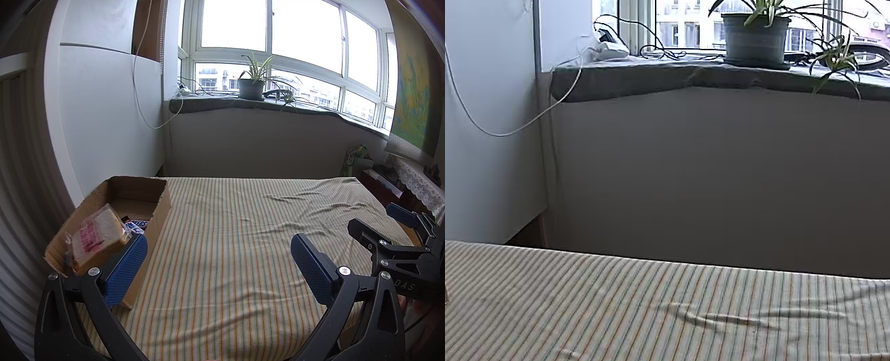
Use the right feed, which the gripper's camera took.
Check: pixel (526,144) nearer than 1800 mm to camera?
yes

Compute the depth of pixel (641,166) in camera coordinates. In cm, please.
The depth is 86.8 cm.

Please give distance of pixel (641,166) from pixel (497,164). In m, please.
0.292 m

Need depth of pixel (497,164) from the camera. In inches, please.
Looks like 29.8 in.

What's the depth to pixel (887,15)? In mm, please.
1332 mm or so.

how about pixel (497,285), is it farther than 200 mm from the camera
yes

